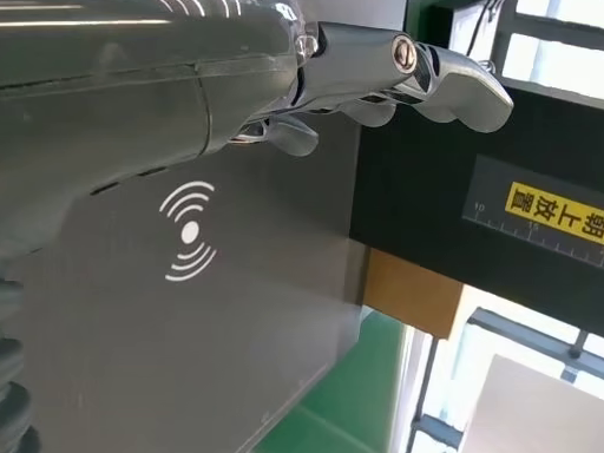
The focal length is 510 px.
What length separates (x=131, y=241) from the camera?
0.24 m

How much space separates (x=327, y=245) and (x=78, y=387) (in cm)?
22.5

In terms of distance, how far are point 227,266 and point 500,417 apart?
3.35 meters

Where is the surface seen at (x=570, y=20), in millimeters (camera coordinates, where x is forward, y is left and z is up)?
(2937, -1629, 1258)

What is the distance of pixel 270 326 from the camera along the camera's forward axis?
38.0 centimetres

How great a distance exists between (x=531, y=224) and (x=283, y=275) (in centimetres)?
17.7

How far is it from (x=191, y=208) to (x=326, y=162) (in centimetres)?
13.2

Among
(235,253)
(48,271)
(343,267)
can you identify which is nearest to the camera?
(48,271)

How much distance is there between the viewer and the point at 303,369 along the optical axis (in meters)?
0.46

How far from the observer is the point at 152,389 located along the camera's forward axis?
28.3cm

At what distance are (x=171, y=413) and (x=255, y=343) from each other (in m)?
0.08

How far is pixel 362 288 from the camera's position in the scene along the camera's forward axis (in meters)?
0.52

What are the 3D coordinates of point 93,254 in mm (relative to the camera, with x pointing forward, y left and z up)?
(223, 84, -12)

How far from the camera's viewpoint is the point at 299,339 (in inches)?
16.86

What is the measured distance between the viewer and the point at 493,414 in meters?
3.15

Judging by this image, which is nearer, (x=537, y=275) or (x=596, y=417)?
(x=537, y=275)

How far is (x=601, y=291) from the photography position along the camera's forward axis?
31.1cm

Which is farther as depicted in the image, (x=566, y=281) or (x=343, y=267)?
(x=343, y=267)

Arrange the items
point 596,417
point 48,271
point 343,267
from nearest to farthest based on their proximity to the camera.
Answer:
point 48,271 < point 343,267 < point 596,417

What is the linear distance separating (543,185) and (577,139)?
0.04 m

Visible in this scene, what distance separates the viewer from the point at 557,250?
32.1 cm

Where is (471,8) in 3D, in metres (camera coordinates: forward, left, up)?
(0.503, -0.171, 0.220)

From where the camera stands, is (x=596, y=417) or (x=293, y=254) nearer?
(x=293, y=254)
